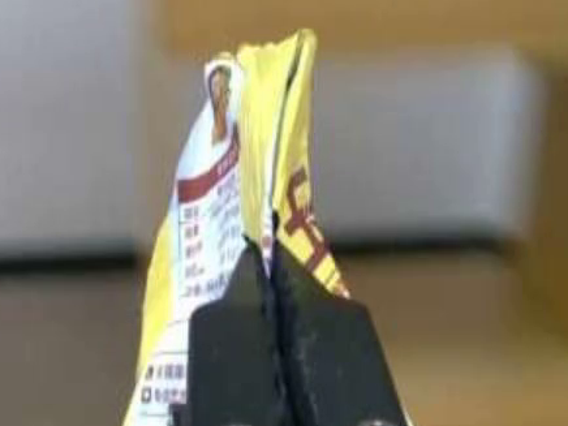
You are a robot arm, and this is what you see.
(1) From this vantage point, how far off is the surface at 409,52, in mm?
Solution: 569
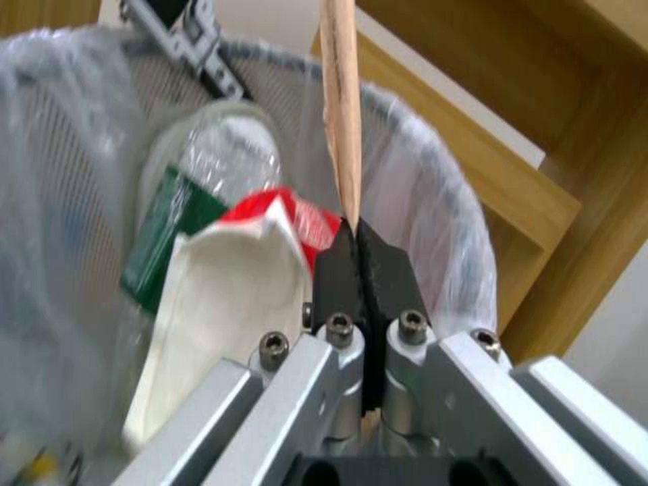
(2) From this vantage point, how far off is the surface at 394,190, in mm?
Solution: 205
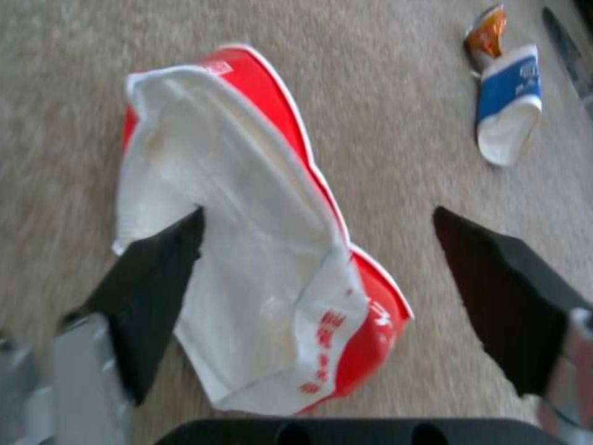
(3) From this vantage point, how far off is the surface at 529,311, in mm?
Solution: 81
